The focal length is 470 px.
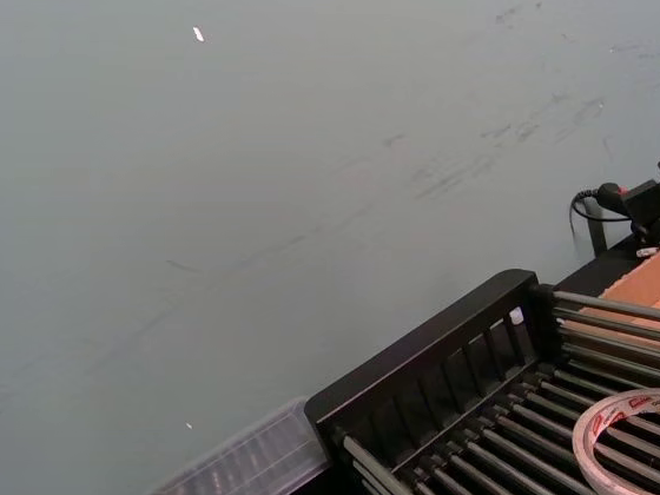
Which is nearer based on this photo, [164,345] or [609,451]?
[609,451]

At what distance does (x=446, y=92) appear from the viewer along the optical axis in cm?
50.3

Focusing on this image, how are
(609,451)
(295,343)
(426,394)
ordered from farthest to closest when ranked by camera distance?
(295,343)
(426,394)
(609,451)

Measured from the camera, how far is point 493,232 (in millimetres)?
578

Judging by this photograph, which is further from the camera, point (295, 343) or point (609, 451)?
point (295, 343)

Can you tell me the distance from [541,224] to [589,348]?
0.806 feet

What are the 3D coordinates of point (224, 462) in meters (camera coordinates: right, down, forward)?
(-0.107, 0.218, 0.472)

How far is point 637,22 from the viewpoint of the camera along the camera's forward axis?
0.603 meters

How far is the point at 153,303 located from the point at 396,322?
0.269 m

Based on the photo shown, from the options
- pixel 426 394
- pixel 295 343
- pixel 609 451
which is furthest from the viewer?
pixel 295 343

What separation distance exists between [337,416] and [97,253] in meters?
0.252

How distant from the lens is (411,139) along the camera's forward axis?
498 mm

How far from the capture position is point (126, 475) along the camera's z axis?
1.538ft

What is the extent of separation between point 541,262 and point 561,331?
21.9cm

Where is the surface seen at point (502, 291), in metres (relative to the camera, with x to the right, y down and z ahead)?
(0.152, 0.039, 0.416)

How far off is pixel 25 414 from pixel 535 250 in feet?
1.970

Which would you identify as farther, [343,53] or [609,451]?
[343,53]

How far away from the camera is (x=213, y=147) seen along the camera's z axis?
0.420 meters

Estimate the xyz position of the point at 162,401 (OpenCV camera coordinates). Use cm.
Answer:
(-16.8, 15.4, 46.3)

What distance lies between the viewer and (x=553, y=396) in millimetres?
409

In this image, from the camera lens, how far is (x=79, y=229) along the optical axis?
0.400 m

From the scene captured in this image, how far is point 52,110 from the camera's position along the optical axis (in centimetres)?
36.8

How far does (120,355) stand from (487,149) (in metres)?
0.451
